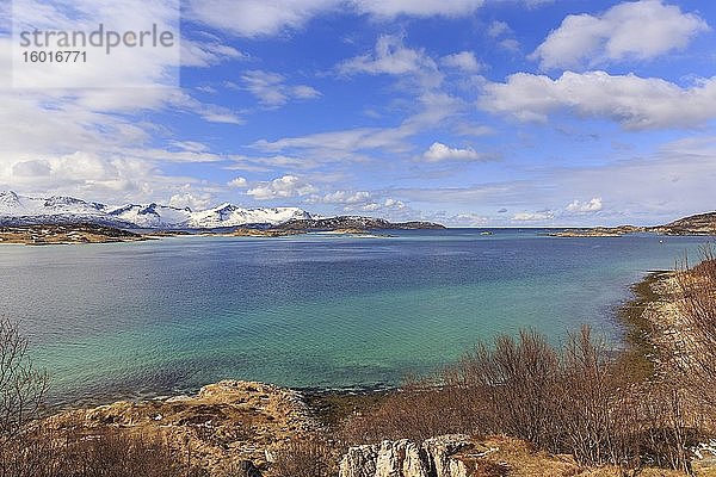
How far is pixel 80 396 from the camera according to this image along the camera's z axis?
29.0 meters

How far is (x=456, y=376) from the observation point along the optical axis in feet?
78.6

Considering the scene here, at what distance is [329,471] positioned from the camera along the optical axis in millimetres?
16719

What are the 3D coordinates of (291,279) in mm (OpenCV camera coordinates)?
(-10550, 6558, 79125)

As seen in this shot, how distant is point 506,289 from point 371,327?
2831 cm

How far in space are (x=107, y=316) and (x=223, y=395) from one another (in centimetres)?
2911

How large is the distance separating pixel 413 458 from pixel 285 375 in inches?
869

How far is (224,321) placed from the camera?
4922 centimetres

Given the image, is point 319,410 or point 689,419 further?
point 319,410

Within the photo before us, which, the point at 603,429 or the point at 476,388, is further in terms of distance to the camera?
the point at 476,388

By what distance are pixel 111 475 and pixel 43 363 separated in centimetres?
2509

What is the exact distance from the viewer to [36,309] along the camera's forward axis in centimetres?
5391

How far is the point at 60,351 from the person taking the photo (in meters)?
37.9

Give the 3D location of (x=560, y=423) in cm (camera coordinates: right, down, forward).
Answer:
(685, 629, 1683)

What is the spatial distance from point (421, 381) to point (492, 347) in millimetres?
8997

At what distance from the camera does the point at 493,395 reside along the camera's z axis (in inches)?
759

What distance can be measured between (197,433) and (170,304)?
3876cm

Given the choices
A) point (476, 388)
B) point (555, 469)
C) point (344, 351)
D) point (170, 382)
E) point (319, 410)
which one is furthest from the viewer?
point (344, 351)

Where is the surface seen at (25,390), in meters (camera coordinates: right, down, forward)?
(-19.51, 8.93, 29.16)

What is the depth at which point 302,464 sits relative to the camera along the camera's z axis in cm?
1675

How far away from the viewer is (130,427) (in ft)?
74.6

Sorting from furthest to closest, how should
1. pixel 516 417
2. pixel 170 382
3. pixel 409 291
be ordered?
pixel 409 291 → pixel 170 382 → pixel 516 417
